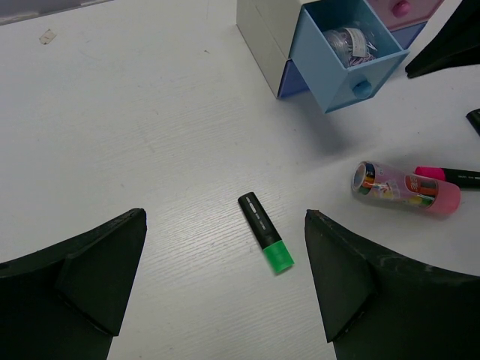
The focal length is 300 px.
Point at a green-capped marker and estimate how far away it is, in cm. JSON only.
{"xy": [275, 251], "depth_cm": 35.6}
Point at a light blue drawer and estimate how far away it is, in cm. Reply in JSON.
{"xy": [339, 86], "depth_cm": 30.4}
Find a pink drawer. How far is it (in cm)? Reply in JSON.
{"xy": [399, 14], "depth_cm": 37.0}
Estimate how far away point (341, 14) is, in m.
0.348
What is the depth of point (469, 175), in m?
0.401
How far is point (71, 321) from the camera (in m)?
0.084
